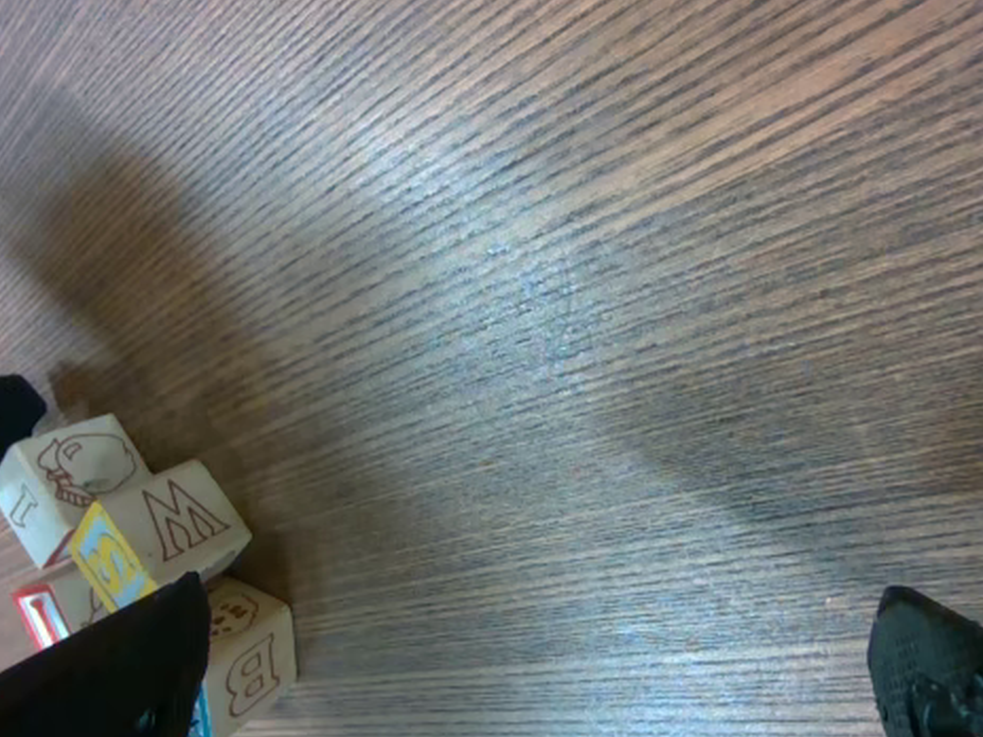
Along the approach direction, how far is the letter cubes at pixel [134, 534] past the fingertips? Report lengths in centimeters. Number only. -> 7
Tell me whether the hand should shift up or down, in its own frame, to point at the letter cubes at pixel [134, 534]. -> down
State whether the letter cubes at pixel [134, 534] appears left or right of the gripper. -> left
